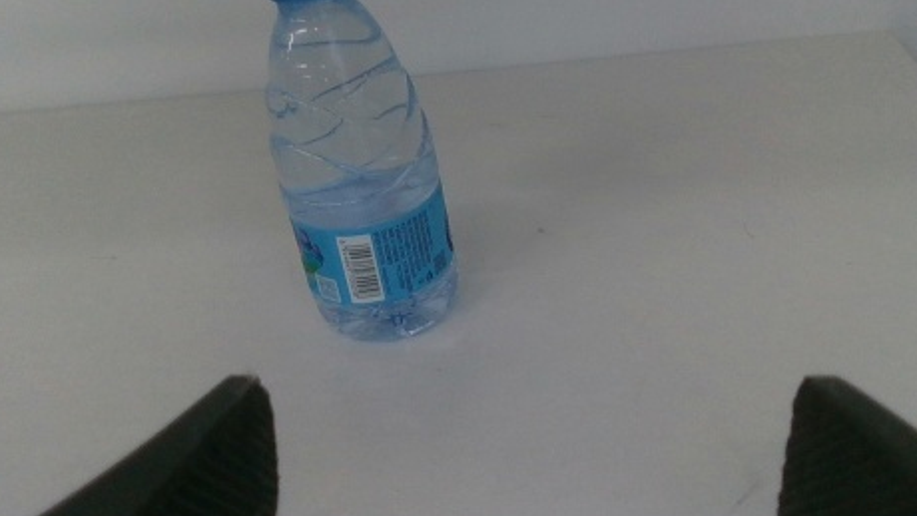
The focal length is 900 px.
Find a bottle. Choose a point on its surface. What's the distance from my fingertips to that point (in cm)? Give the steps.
Where the fingertips would meet: pixel (534, 435), depth ≈ 11.9 cm
Bottle: pixel (353, 152), depth ≈ 34.0 cm
Ahead = object depth - fingertip depth = 34.0 - 11.9 = 22.1 cm
Right of the fingertips ≈ -5.6 cm
Down from the fingertips ≈ -4.8 cm
Straight-line distance = √(ahead² + right² + down²) = √(22.1² + (-5.6)² + (-4.8)²) = 23.3 cm
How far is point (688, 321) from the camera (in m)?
0.381
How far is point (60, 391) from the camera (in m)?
0.391
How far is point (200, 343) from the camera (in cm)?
40.8
